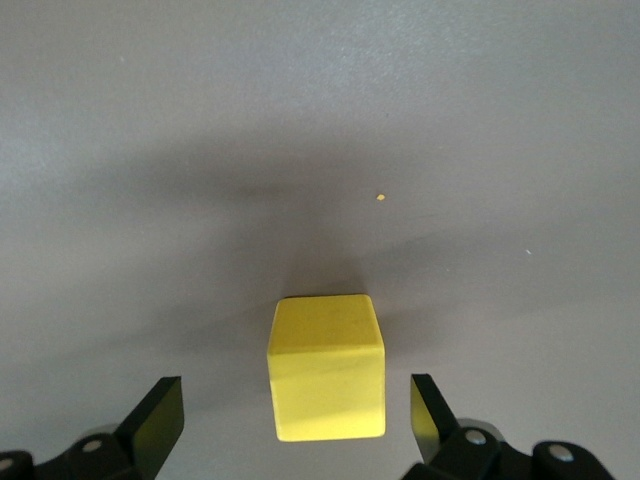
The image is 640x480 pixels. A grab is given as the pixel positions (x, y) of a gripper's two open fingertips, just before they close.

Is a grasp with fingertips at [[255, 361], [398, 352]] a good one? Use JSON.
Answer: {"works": true}

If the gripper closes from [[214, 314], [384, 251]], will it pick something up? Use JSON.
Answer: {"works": false, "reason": "slips"}

